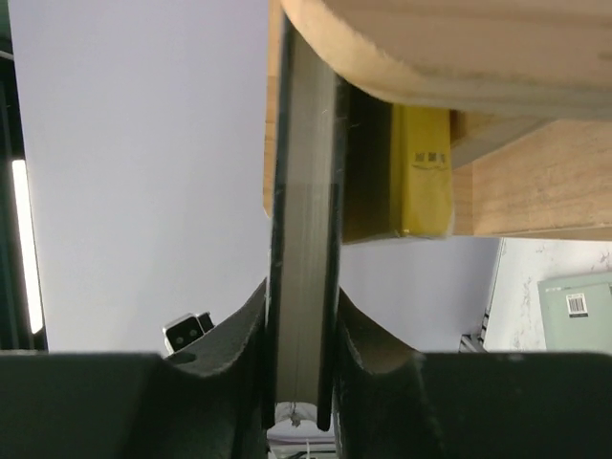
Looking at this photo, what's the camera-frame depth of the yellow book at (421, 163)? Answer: 9.3 centimeters
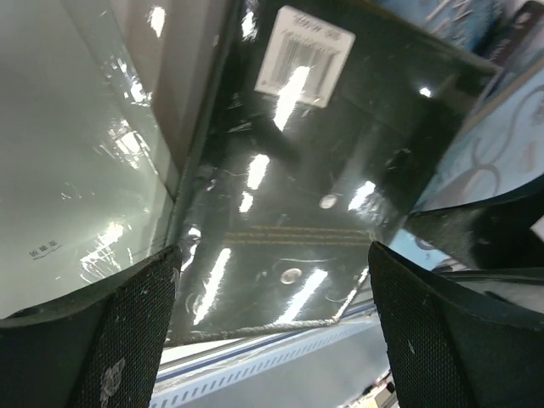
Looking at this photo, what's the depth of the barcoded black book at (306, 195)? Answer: 18.0 centimeters
